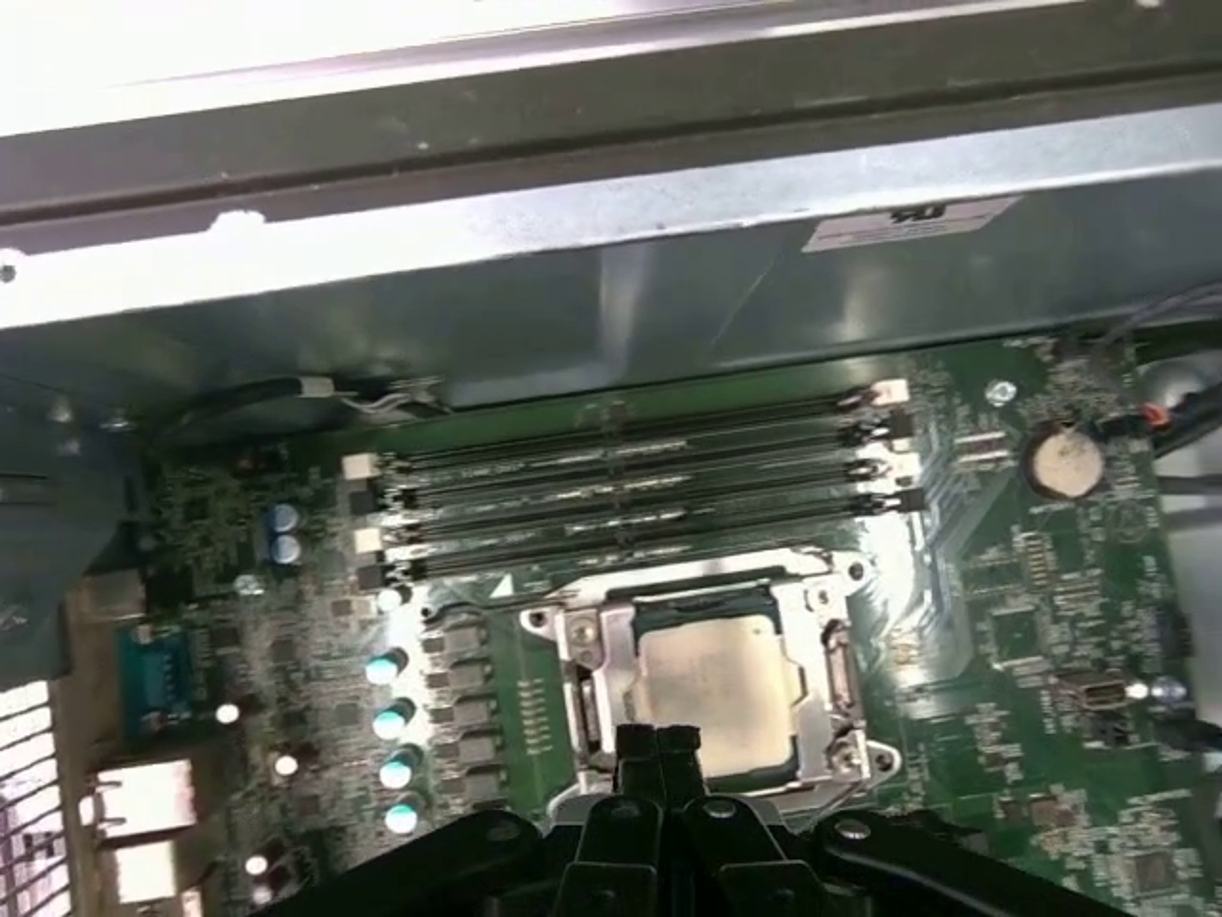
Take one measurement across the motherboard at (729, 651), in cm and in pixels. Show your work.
Real size ≈ 30.3 cm
Edges: (125, 695), (1180, 620)
Apparent size = sqrt((1180 - 125)^2 + (695 - 620)^2) = 1058 px
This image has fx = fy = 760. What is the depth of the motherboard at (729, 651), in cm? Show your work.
Depth = focal length * real size / apparent size = 760 * 30.3 / 1058 = 21.8 cm
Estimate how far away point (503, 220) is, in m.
0.075
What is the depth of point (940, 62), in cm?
7.6
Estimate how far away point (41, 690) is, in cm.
17.9
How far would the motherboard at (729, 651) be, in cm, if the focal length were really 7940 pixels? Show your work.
Depth = focal length * real size / apparent size = 7940 * 30.3 / 1058 = 227.4 cm
